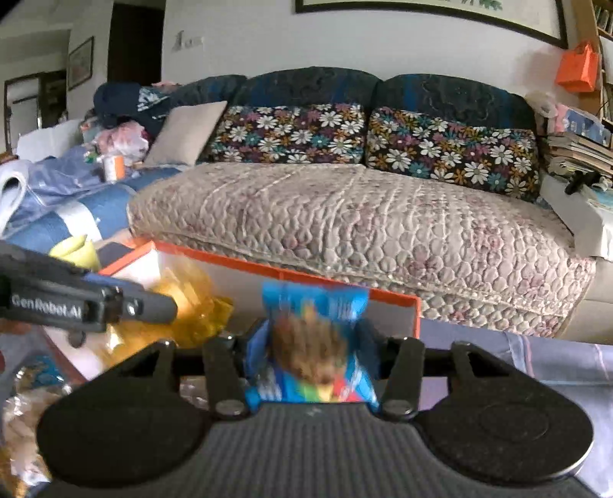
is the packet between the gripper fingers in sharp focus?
no, it's blurry
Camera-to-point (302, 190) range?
Its depth is about 80.4 cm.
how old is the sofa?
can't tell from a photo
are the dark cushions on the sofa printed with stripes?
No, the dark cushions have a floral print.
